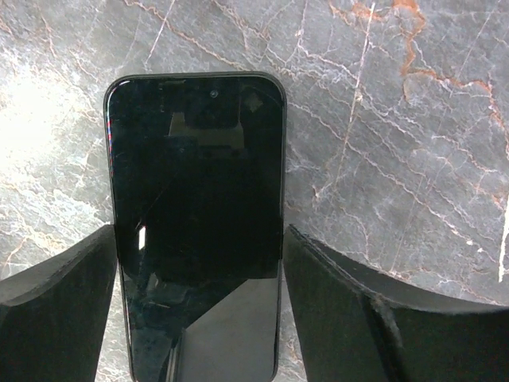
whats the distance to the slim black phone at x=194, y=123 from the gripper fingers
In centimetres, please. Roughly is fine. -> Distance is 5 centimetres.
